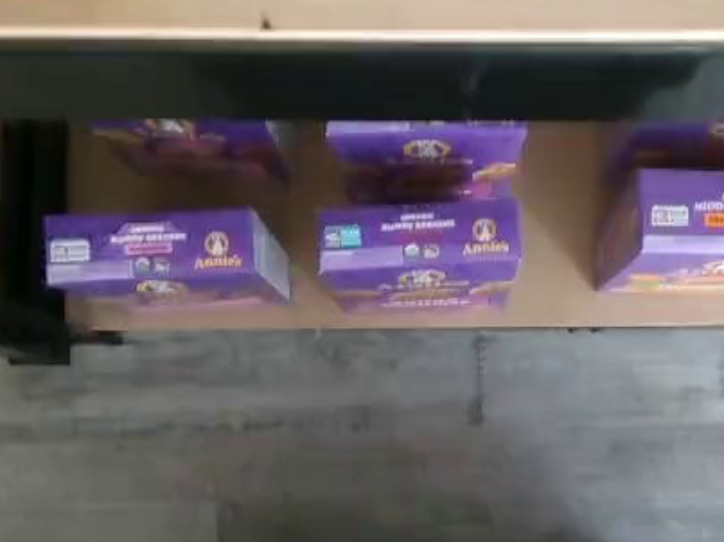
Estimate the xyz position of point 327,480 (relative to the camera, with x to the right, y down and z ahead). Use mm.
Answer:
(-32, 192, 991)

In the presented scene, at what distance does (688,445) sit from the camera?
96.7cm

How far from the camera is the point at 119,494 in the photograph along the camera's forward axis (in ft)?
3.296

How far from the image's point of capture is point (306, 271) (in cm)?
96.3

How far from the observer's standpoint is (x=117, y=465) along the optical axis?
100.9 centimetres

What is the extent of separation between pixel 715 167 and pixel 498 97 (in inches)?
23.52

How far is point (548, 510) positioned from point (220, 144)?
0.434 metres

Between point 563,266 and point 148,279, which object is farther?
point 563,266

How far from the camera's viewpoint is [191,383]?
40.07 inches

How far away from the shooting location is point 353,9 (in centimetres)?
29.5

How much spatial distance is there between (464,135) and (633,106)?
427 mm

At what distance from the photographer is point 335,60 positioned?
310 millimetres

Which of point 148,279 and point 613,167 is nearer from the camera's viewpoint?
point 148,279

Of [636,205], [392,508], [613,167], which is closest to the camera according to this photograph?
[636,205]

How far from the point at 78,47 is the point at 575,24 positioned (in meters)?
0.135

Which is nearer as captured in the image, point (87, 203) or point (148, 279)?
point (148, 279)

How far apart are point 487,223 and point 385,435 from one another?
0.321 meters

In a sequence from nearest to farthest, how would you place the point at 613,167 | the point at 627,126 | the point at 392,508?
the point at 627,126 < the point at 613,167 < the point at 392,508

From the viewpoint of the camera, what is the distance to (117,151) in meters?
0.915

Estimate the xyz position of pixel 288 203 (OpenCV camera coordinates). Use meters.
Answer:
(-0.065, -0.059, 0.977)

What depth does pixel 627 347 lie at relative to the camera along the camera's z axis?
0.987m

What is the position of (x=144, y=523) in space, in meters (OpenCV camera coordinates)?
(-0.197, 0.230, 0.998)

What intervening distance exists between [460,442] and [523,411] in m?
0.065
